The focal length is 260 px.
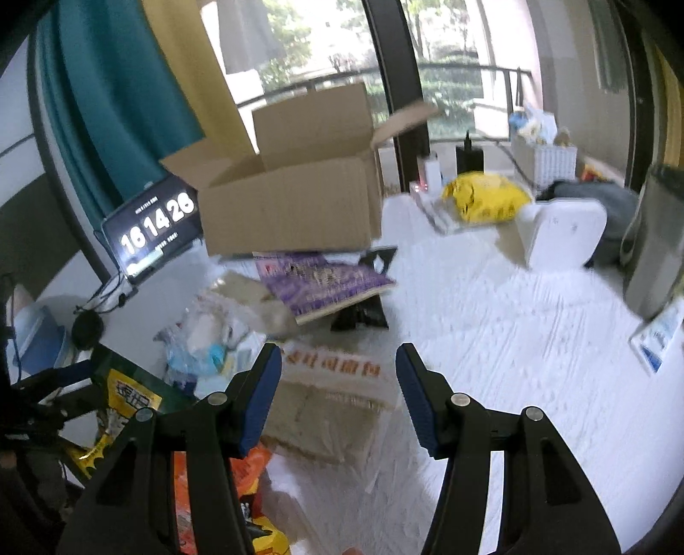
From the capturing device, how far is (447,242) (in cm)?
33.3

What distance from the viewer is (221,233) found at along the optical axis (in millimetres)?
371

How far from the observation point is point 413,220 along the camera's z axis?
1.305 feet

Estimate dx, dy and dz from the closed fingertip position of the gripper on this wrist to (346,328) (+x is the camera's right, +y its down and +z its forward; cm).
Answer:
(0.7, 0.8, 10.9)

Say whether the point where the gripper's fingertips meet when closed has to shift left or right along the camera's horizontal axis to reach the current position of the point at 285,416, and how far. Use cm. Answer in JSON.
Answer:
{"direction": "left", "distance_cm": 3.5}

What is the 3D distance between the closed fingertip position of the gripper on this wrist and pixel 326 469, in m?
0.107

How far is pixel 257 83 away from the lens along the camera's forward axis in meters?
1.478

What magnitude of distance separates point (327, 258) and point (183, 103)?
0.444m

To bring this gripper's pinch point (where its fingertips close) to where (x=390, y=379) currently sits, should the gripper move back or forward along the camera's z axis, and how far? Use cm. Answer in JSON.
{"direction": "forward", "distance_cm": 3.3}

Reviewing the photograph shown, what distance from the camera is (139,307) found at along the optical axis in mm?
377

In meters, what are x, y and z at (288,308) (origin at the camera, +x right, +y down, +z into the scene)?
(-0.043, 0.025, 0.223)

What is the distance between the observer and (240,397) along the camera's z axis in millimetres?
79

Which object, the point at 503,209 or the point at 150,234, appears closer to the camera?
the point at 503,209

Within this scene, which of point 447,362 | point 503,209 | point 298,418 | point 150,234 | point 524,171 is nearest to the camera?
point 298,418

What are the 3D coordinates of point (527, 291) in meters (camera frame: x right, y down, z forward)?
(0.205, 0.014, 0.232)

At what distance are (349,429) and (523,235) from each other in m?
0.281

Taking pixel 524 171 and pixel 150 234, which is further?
pixel 150 234

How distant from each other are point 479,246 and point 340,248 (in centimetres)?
18.5

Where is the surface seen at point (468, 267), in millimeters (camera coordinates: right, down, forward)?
(155, -14, 287)

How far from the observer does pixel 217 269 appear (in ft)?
1.354

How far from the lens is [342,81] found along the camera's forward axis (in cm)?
146.1

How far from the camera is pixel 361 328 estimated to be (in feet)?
0.778

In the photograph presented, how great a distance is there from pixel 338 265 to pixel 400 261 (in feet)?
0.270

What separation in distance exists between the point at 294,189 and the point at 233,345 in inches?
8.05

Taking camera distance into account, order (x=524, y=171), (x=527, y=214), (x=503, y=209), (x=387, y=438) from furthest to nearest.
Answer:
(x=524, y=171) → (x=503, y=209) → (x=527, y=214) → (x=387, y=438)

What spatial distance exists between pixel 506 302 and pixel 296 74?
1963mm

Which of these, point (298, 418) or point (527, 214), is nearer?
point (298, 418)
